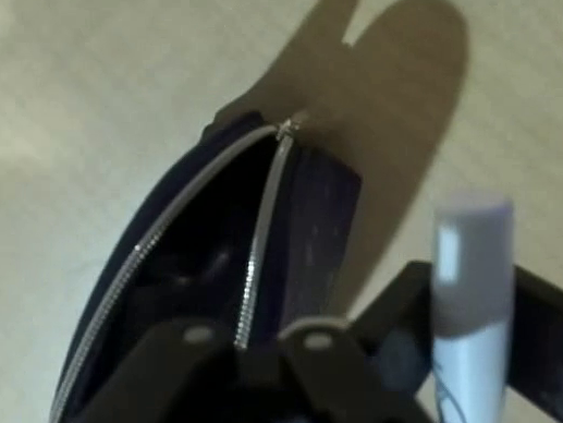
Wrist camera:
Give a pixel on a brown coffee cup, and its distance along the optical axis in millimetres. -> Not in the image
